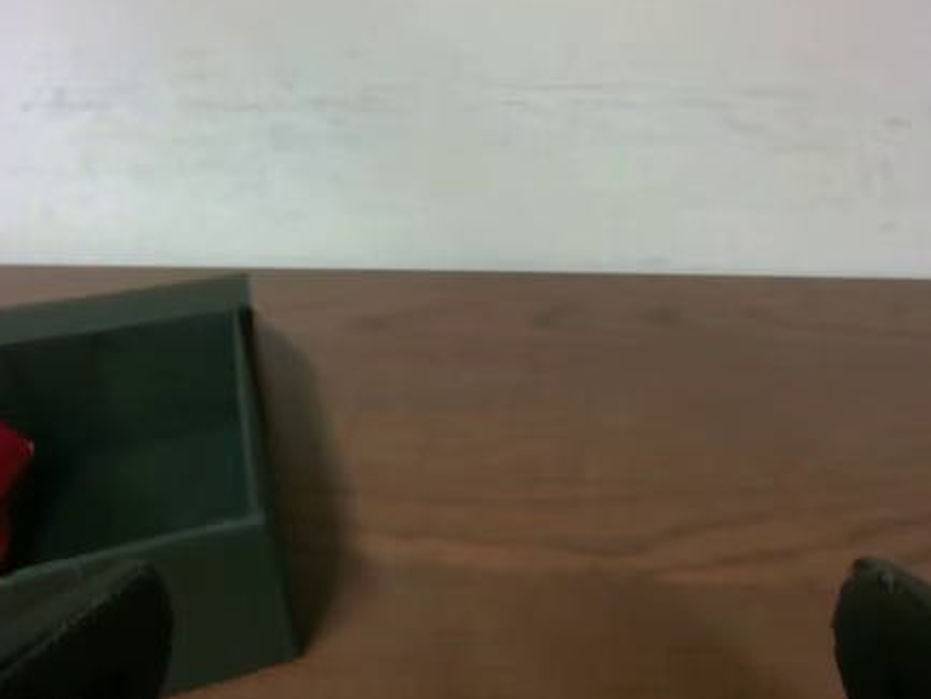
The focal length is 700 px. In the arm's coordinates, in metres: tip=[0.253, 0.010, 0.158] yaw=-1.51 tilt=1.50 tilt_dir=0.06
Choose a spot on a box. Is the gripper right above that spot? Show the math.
Box: pixel (134, 448)
Where the gripper would land: below the image
Offset right in the image ≈ -0.206 m
Offset up in the image ≈ 0.244 m
Image right, in the arm's axes = (cos(yaw), sin(yaw)) = (cos(-1.51), sin(-1.51)) = (0.061, -0.998)
Image up, in the arm's axes = (-sin(yaw), cos(yaw)) = (0.998, 0.061)
Move = offset right × image right + offset up × image up = -0.206 × (0.061, -0.998) + 0.244 × (0.998, 0.061) = (0.231, 0.220) m
Goal = tip + move = (0.253, 0.010) + (0.231, 0.220) = (0.484, 0.230) m
Distance to move = √(0.231² + 0.220²) = 0.319 m
Lined up (within 0.02 m)? 0.319 ≥ 0.02, so no
